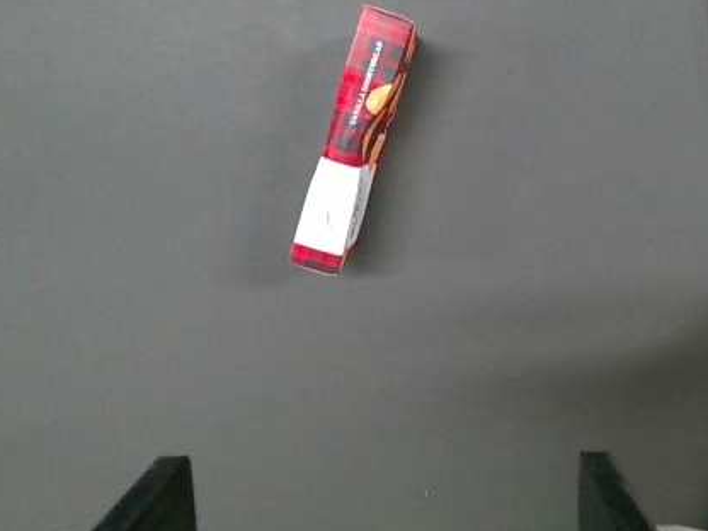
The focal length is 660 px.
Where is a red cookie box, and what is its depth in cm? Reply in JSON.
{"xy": [353, 140], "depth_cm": 51.1}
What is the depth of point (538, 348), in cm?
65.5
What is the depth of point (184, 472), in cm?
14.8
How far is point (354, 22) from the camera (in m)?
0.596
